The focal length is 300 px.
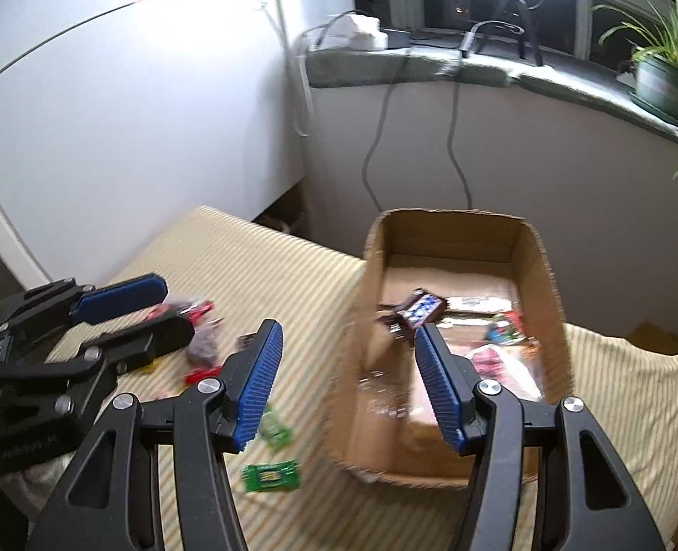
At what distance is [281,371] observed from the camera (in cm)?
27.7

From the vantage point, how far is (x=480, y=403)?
7.2 cm

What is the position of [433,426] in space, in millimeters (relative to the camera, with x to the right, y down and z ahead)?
(64, 106, 184)

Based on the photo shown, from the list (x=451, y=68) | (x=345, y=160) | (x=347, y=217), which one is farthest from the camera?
(x=347, y=217)

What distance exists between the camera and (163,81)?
0.35 m

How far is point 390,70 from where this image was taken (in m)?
0.45

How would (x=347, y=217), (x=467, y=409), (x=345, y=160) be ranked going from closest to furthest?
(x=467, y=409)
(x=345, y=160)
(x=347, y=217)

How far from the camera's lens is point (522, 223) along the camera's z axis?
0.914 ft

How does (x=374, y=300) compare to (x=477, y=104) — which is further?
(x=477, y=104)

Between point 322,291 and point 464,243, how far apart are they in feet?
0.56

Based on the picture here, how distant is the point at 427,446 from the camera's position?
18.1 centimetres

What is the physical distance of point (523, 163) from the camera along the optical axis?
42.9cm

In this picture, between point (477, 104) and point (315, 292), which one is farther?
point (477, 104)

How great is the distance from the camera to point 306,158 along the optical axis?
0.71 m

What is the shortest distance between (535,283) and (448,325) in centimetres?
9.8

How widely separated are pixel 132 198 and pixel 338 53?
464 mm

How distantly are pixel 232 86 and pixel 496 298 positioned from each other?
1.846 ft

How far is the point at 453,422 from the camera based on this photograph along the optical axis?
7.1 centimetres

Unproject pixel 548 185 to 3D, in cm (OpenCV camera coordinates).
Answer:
(37.2, -15.3, 42.5)

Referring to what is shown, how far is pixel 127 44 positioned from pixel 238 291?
1.374 ft

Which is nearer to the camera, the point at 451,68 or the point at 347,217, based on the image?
the point at 451,68

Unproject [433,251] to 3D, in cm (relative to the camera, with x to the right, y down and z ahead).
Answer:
(11.0, -2.7, 33.9)
